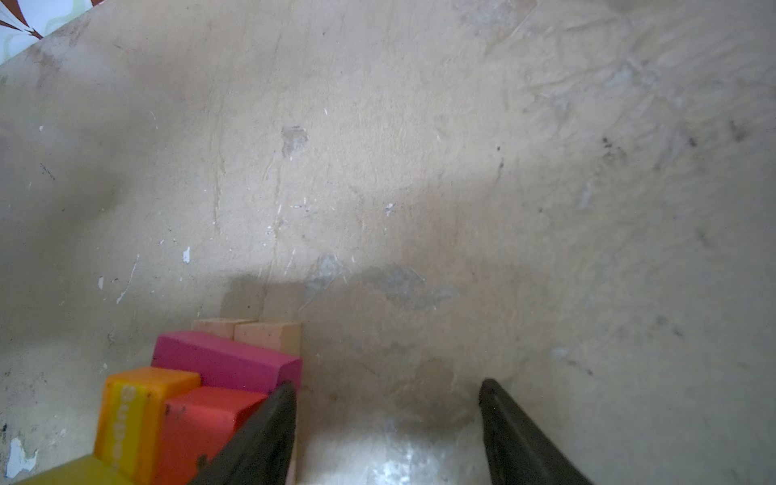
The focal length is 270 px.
Q1. Which side edge of the frame is the yellow block at [136, 391] closest to: right or left?
Options: left | right
A1. left

Q2. Which direction, left or right, would you tug the magenta block at [233, 364] to get it nearer the middle of the image?
Options: right | left
A2. right

